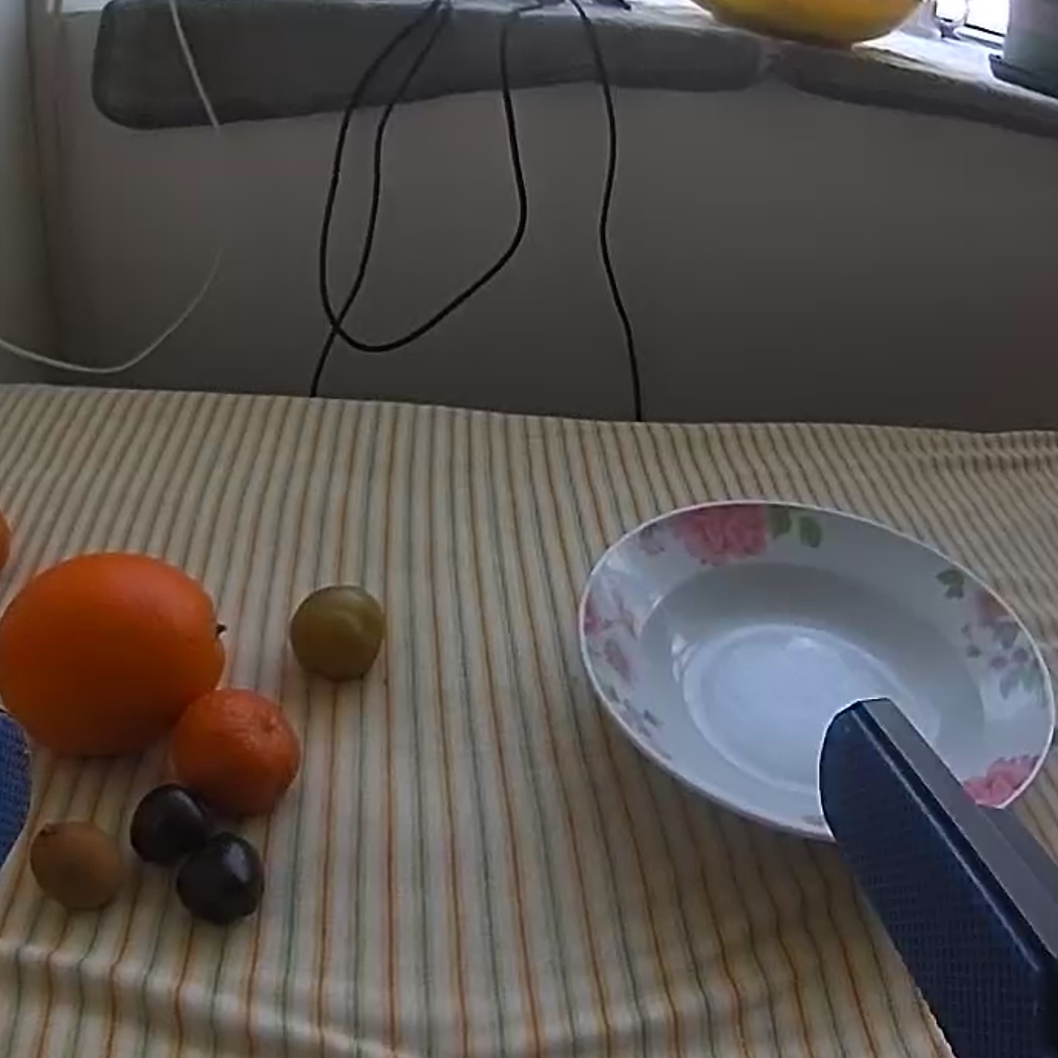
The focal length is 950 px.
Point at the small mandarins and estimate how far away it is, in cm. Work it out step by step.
Pixel: (237, 747)
Opposite edges: (183, 710), (289, 788)
Size in pixels = √((289 - 183)² + (788 - 710)²) = 132 px
Actual size ≈ 3.9 cm
Depth = focal length × actual size / size in pixels = 950 × 3.9 / 132 = 28.1 cm
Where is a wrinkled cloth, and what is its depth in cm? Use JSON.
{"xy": [448, 1029], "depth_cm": 20.9}
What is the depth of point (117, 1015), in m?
0.204
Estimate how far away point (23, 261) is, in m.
0.569
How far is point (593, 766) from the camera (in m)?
0.295
